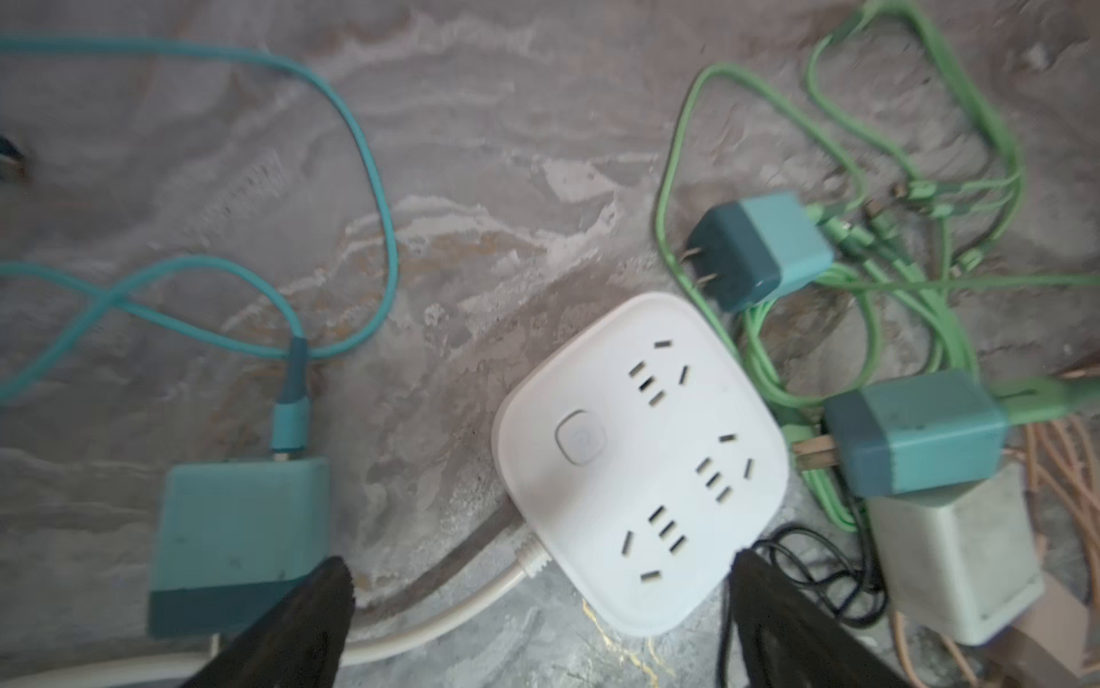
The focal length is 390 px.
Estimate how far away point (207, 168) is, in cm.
14.7
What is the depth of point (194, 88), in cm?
15.0
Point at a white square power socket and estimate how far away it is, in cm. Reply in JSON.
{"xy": [639, 448], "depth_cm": 13.8}
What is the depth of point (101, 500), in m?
0.130
